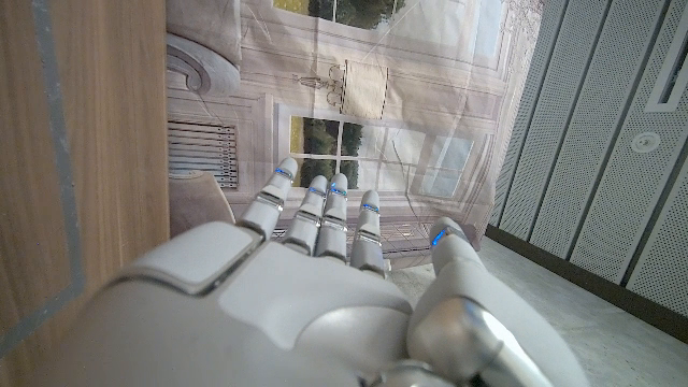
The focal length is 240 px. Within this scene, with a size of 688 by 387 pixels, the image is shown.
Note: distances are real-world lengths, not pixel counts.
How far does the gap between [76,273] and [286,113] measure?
42.8 cm

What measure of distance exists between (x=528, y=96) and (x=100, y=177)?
1808 mm

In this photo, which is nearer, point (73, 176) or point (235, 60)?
point (73, 176)

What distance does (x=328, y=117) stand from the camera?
592mm

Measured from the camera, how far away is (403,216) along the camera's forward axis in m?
0.758

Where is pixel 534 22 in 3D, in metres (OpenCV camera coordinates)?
(0.493, -0.440, 0.632)

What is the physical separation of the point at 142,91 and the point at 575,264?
1.633 metres

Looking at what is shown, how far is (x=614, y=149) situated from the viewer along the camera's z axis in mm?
1011

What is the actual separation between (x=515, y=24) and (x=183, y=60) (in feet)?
2.565

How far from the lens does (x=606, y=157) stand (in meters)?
1.031

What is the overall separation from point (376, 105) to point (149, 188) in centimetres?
50.6

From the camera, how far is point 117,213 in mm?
353

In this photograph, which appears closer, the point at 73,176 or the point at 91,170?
the point at 73,176

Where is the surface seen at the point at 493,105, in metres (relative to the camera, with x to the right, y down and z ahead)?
(0.395, -0.241, 0.649)

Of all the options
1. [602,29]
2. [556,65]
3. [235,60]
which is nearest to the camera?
[235,60]

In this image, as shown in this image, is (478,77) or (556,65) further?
(556,65)

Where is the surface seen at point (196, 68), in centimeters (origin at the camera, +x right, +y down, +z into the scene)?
(-31.1, -25.3, 48.9)

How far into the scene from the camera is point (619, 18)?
3.358 ft

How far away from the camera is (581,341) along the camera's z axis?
73.3 cm

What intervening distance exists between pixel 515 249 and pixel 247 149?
1.506 meters

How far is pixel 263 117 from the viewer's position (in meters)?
0.552

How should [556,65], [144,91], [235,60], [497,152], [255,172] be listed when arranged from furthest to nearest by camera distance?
[556,65]
[497,152]
[255,172]
[235,60]
[144,91]

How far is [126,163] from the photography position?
0.363 m
